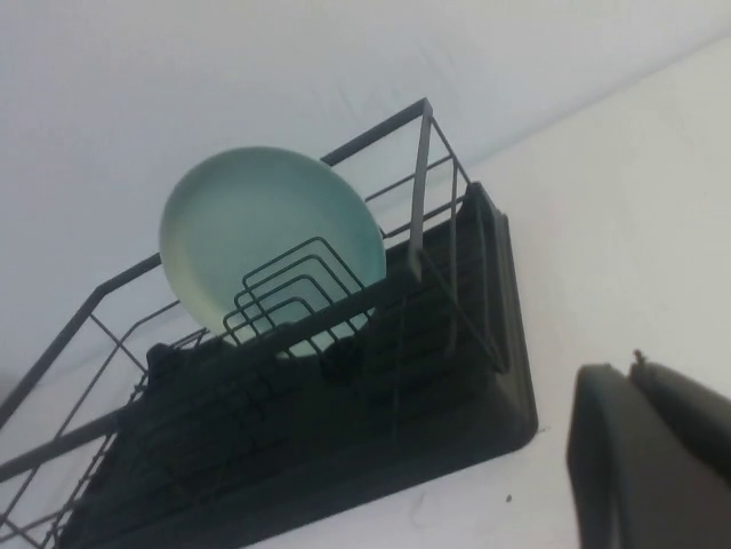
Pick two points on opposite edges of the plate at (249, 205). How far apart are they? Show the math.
Physical size ≈ 17.2 cm
Opposite edges: (169, 281), (352, 190)
Apparent size = √((352 − 169)² + (281 − 190)²) = 204 px
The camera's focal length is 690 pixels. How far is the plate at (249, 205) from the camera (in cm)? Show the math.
Depth = focal length × physical size / apparent size = 690 × 17.2 / 204 = 58.2 cm
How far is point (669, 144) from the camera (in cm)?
55.5
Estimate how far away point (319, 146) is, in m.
0.719
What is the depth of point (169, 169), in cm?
73.1
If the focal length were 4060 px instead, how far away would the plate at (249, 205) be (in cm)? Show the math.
Depth = focal length × physical size / apparent size = 4060 × 17.2 / 204 = 342.3 cm
